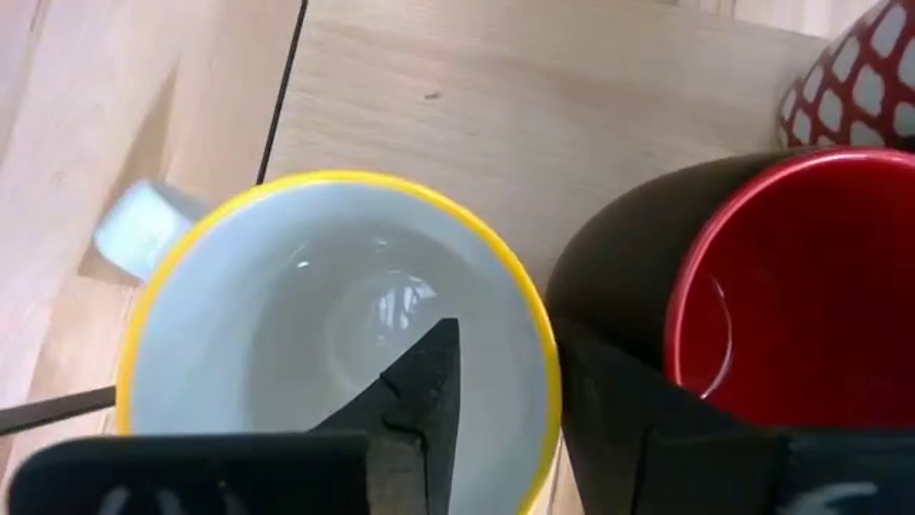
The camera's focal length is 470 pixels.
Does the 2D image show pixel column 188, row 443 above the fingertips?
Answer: no
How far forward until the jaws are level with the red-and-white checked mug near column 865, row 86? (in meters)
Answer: 0.075
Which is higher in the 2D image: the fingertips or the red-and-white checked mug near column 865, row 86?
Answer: the red-and-white checked mug near column 865, row 86
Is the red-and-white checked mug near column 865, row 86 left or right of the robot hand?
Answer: right
